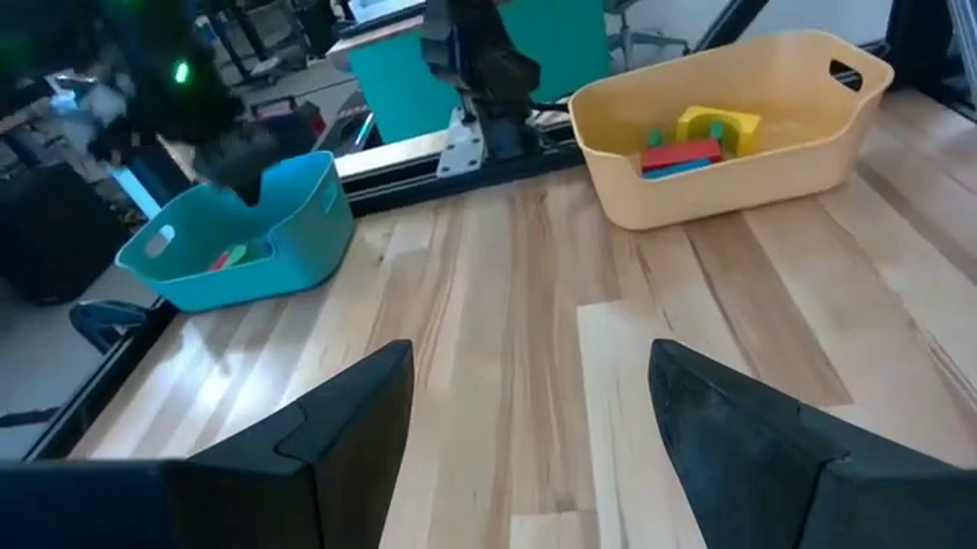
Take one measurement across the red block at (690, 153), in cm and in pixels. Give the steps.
Physical size ≈ 6.2 cm
Endpoints: (641, 160), (721, 149)
Size in pixels = √((721 - 641)² + (160 - 149)²) = 81 px
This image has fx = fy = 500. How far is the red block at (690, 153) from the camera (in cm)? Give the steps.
Depth = focal length × physical size / size in pixels = 500 × 6.2 / 81 = 38.3 cm
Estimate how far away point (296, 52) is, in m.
4.35
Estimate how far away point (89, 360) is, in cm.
218.0
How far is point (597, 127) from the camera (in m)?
0.45
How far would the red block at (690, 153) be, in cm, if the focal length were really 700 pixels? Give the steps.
Depth = focal length × physical size / size in pixels = 700 × 6.2 / 81 = 53.6 cm
